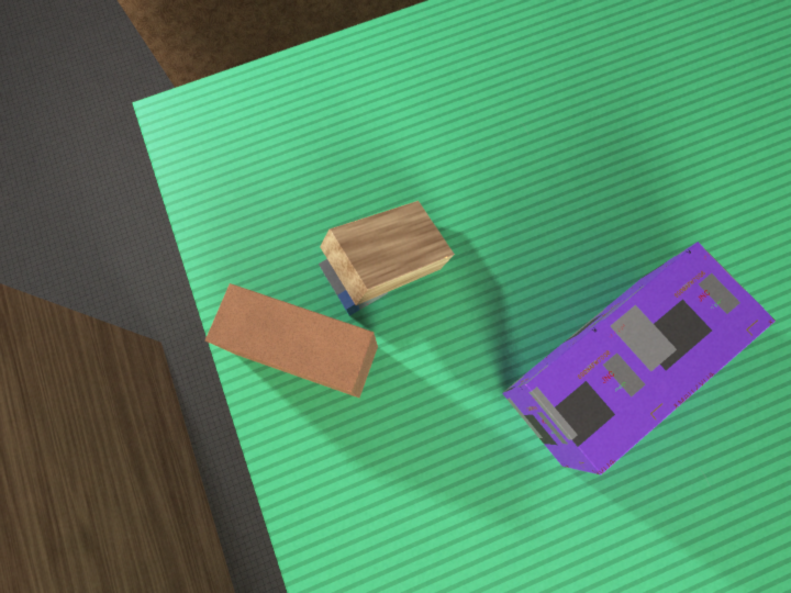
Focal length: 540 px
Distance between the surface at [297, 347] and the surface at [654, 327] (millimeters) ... 262
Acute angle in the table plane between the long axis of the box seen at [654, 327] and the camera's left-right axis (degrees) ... 38
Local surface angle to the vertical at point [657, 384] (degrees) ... 90
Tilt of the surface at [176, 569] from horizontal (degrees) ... 90
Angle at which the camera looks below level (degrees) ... 76
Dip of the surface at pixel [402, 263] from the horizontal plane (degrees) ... 28
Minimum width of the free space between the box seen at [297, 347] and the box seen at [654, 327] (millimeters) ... 116
